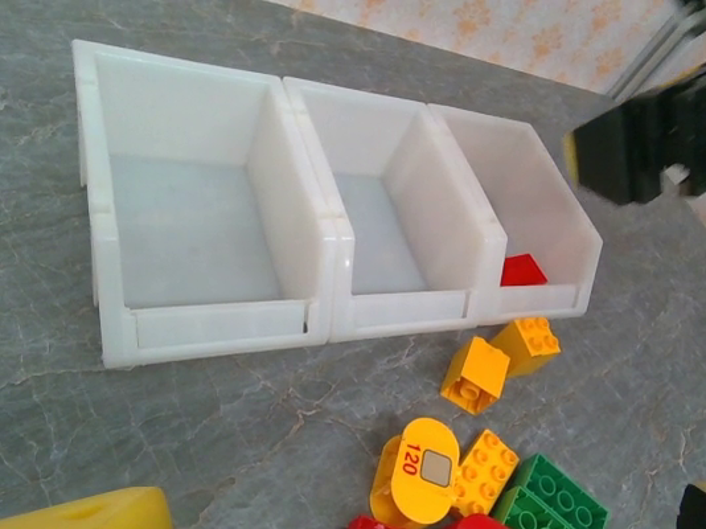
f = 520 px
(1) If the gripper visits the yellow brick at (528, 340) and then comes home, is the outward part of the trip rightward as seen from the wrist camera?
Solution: yes
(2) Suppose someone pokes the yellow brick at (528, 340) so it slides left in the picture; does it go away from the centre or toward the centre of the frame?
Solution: toward the centre
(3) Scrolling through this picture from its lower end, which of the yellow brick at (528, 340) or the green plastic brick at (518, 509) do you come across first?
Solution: the green plastic brick
